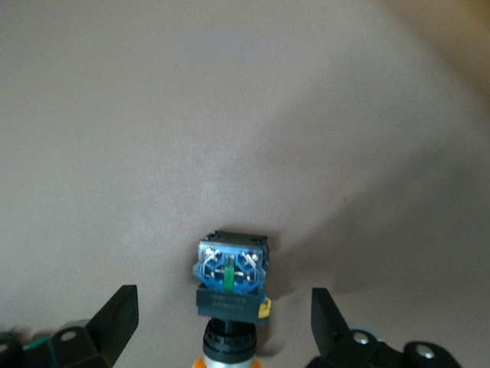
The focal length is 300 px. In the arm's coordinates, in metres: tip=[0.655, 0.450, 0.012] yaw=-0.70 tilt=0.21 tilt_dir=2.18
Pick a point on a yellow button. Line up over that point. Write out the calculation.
Yellow button: at (231, 277)
Going straight down, the gripper lands at: (227, 293)
Error right in the image ≈ 0.007 m
Error up in the image ≈ 0.015 m
Image right, in the arm's axes = (cos(yaw), sin(yaw)) = (cos(-0.70), sin(-0.70)) = (0.765, -0.644)
Image up, in the arm's axes = (-sin(yaw), cos(yaw)) = (0.644, 0.765)
Move = error right · image right + error up · image up = 0.007 · (0.765, -0.644) + 0.015 · (0.644, 0.765) = (0.015, 0.007) m
New position = tip + move = (0.655, 0.450) + (0.015, 0.007) = (0.670, 0.457) m
Distance to move = √(0.015² + 0.007²) = 0.017 m
Lined up before the move (within 0.02 m)? 0.017 < 0.02, so yes
